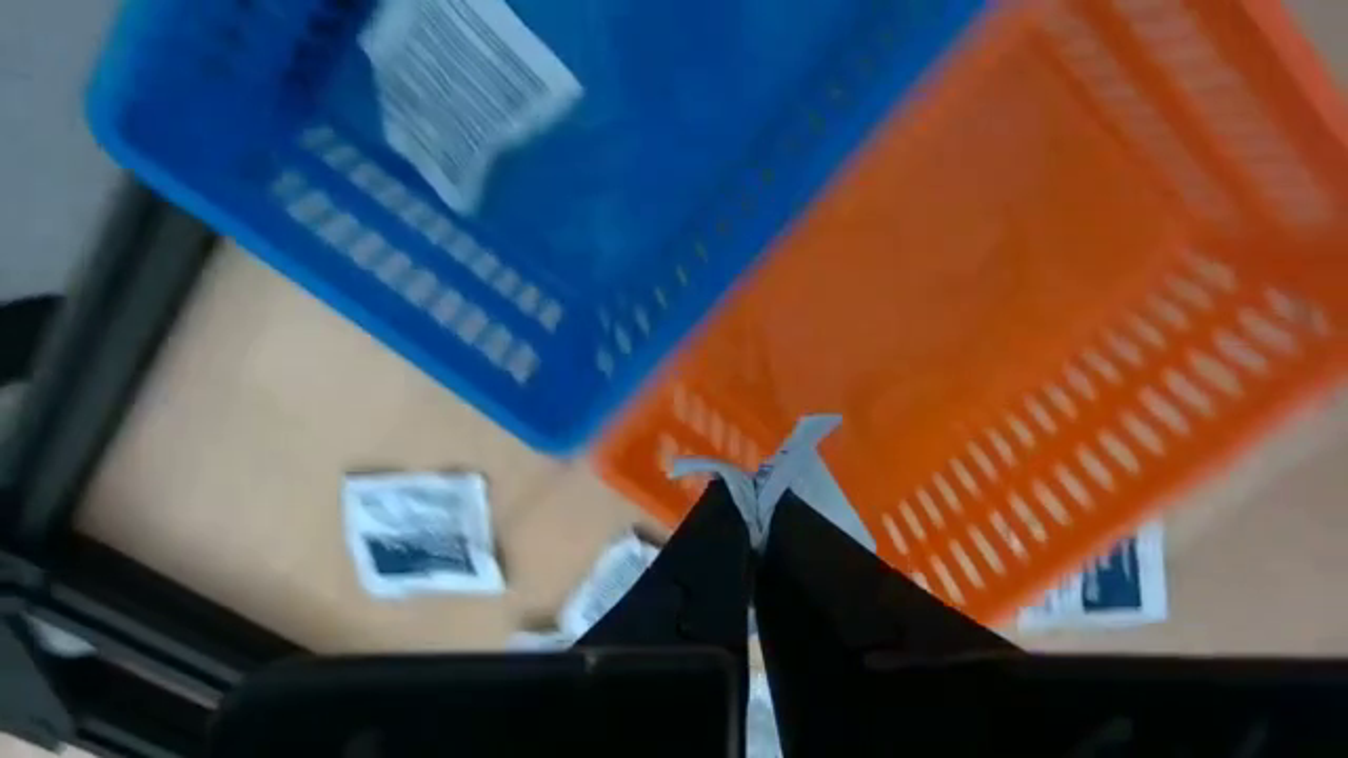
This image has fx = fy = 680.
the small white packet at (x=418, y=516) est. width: 4.9 cm.
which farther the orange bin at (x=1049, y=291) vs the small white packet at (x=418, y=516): The small white packet.
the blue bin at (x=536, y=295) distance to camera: 18.1 cm.
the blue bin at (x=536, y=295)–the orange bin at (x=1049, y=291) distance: 14.1 cm.
